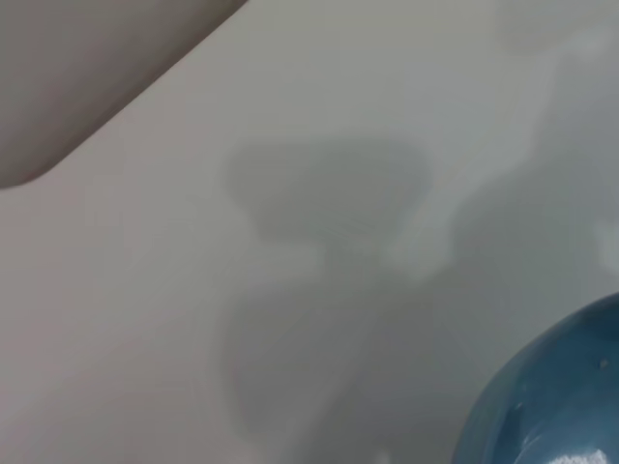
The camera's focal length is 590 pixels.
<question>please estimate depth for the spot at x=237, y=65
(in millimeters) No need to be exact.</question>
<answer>343 mm.</answer>
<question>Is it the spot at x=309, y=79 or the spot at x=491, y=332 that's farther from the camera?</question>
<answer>The spot at x=309, y=79.</answer>
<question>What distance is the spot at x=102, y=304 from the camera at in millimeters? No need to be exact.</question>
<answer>315 mm.</answer>
